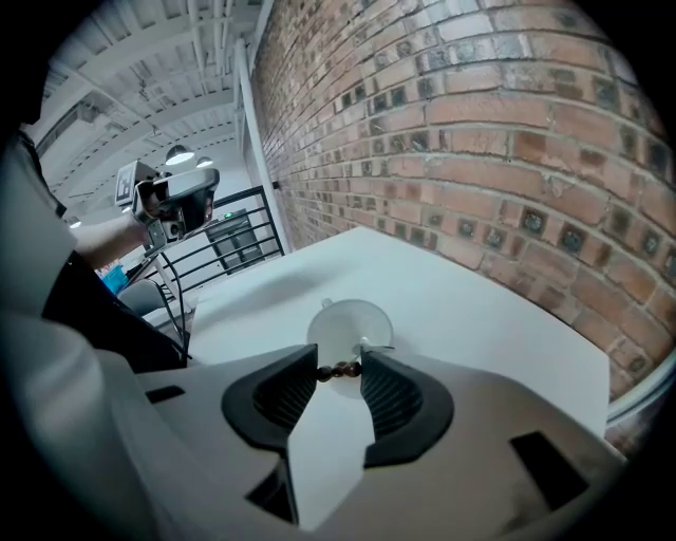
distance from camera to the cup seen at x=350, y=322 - 16.0 cm
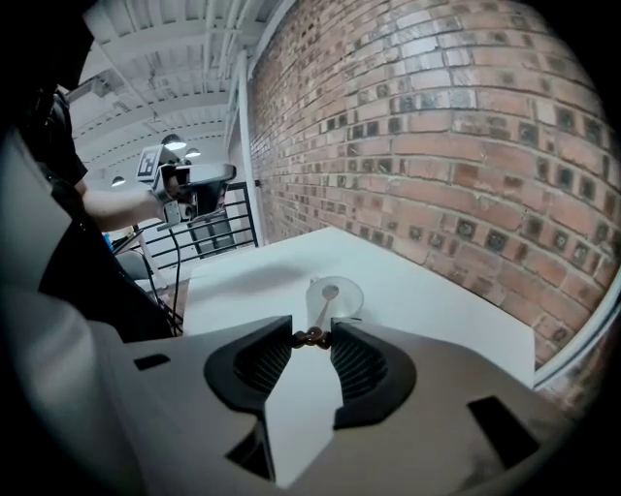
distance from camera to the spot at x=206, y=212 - 25.6 cm
